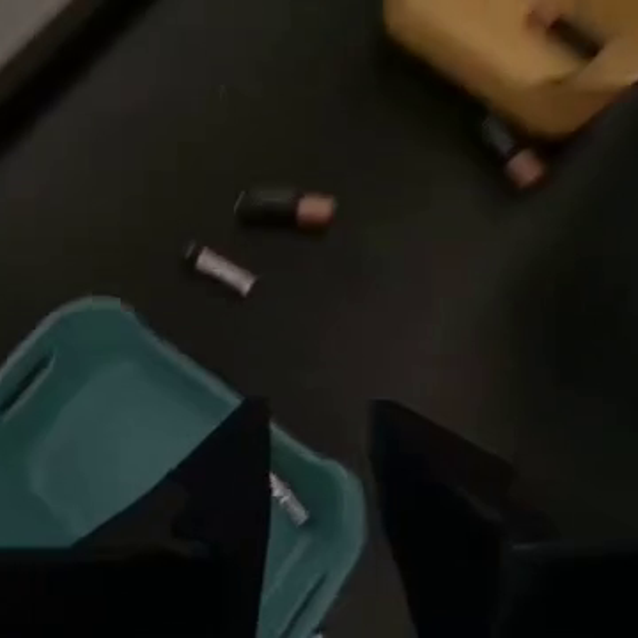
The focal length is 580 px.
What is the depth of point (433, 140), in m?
0.332
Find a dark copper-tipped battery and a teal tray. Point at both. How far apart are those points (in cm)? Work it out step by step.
Dark copper-tipped battery: at (268, 206), depth ≈ 30.9 cm
Teal tray: at (98, 406), depth ≈ 28.4 cm
Difference in the image plane ≈ 13.4 cm
Depth difference = 30.9 - 28.4 = 2.5 cm
Distance = √(difference in the image plane² + depth difference²) = √(13.4² + 2.5²) = 13.6 cm
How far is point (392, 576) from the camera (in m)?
0.265
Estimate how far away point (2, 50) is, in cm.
33.8
